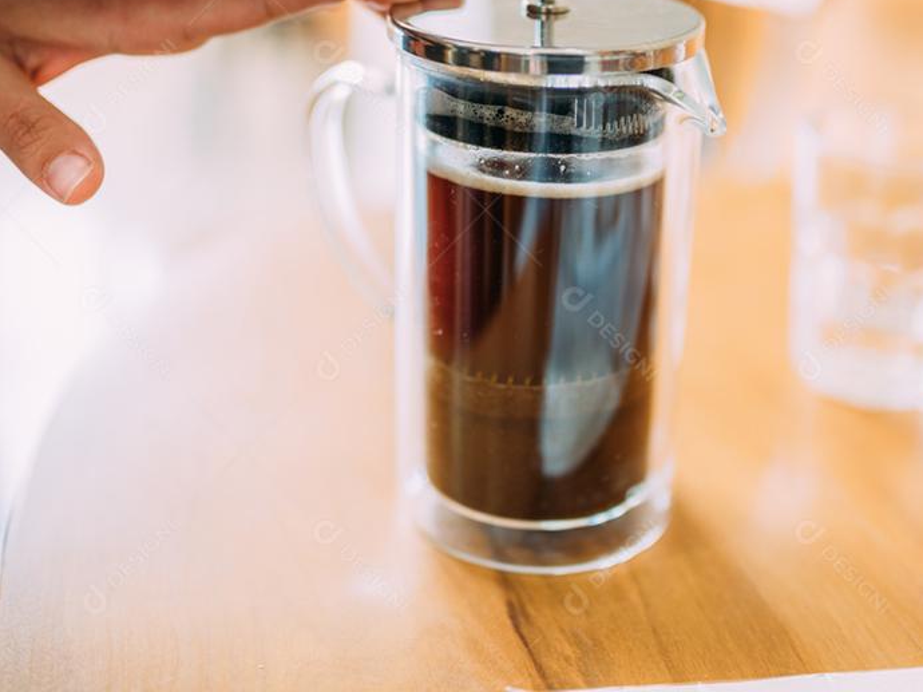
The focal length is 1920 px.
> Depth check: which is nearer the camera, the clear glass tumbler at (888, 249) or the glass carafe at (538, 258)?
glass carafe
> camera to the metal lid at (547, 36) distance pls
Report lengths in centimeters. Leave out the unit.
57.7
